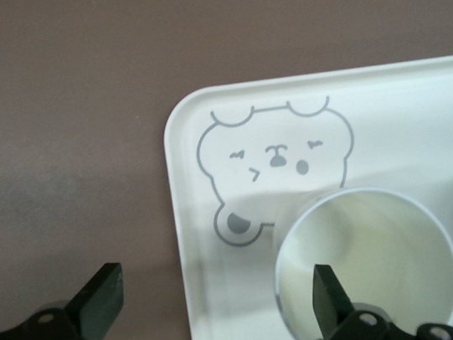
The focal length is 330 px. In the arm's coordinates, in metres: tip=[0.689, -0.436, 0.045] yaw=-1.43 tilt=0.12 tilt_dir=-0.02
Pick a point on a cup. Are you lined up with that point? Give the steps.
Cup: pixel (390, 254)
Where the gripper would land: (220, 257)
Offset right in the image ≈ 0.105 m
Offset up in the image ≈ 0.003 m
Image right, in the arm's axes = (cos(yaw), sin(yaw)) = (cos(-1.43), sin(-1.43)) = (0.140, -0.990)
Image up, in the arm's axes = (-sin(yaw), cos(yaw)) = (0.990, 0.140)
Move = offset right * image right + offset up * image up = 0.105 * (0.140, -0.990) + 0.003 * (0.990, 0.140) = (0.018, -0.104) m
Target = tip + move = (0.689, -0.436) + (0.018, -0.104) = (0.707, -0.540) m
Distance to move = sqrt(0.018^2 + (-0.104)^2) = 0.106 m
Lined up (within 0.02 m)? 0.106 >= 0.02, so no
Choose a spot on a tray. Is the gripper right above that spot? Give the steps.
Tray: pixel (413, 128)
Where the gripper would land: (220, 257)
Offset right in the image ≈ 0.129 m
Offset up in the image ≈ 0.082 m
Image right, in the arm's axes = (cos(yaw), sin(yaw)) = (cos(-1.43), sin(-1.43)) = (0.140, -0.990)
Image up, in the arm's axes = (-sin(yaw), cos(yaw)) = (0.990, 0.140)
Move = offset right * image right + offset up * image up = 0.129 * (0.140, -0.990) + 0.082 * (0.990, 0.140) = (0.099, -0.116) m
Target = tip + move = (0.689, -0.436) + (0.099, -0.116) = (0.788, -0.552) m
Distance to move = sqrt(0.099^2 + (-0.116)^2) = 0.153 m
Lined up (within 0.02 m)? 0.153 >= 0.02, so no
